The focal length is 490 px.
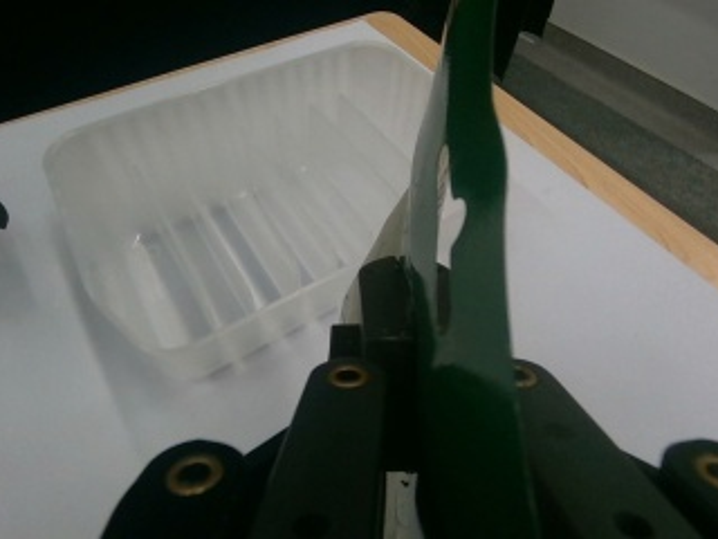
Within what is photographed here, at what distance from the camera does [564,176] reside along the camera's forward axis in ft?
1.313

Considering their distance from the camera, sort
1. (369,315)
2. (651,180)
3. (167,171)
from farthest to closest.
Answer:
(651,180) → (167,171) → (369,315)

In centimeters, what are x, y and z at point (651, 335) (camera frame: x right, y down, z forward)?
(18.8, 4.3, 31.2)

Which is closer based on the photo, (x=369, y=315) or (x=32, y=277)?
(x=369, y=315)

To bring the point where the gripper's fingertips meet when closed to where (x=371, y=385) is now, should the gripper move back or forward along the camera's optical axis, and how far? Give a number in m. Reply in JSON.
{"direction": "back", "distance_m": 0.040}

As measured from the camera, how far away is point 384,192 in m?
0.372

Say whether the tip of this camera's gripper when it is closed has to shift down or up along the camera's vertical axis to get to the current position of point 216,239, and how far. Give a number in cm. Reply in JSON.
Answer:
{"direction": "up", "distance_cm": 2.8}

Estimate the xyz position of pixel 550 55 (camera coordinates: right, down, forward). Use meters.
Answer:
(0.659, -0.736, 1.667)

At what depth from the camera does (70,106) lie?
0.442 m

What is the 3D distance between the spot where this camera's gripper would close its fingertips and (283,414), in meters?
0.187

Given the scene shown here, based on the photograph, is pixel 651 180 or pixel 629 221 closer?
pixel 629 221

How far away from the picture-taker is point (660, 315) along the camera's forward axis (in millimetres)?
321

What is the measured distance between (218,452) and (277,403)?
0.228m

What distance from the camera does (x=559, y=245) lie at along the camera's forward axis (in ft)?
1.166

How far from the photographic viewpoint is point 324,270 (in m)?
0.334

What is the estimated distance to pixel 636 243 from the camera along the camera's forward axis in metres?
0.358

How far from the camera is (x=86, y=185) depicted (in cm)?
29.5

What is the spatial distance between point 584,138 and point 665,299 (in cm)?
124.5

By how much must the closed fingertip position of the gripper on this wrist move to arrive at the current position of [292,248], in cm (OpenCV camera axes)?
(-5.5, -2.1, 23.3)

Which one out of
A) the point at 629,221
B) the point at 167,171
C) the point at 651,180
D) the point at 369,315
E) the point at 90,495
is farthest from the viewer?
the point at 651,180

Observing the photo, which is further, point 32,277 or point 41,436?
point 32,277

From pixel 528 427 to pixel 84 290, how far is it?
1.087 feet

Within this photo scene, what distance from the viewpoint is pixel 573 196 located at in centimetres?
38.6

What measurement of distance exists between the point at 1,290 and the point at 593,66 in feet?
5.829

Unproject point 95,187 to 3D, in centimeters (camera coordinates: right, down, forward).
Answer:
(-16.4, -5.1, 30.1)

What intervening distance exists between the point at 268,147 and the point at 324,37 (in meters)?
0.245

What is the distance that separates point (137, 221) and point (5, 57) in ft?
1.553
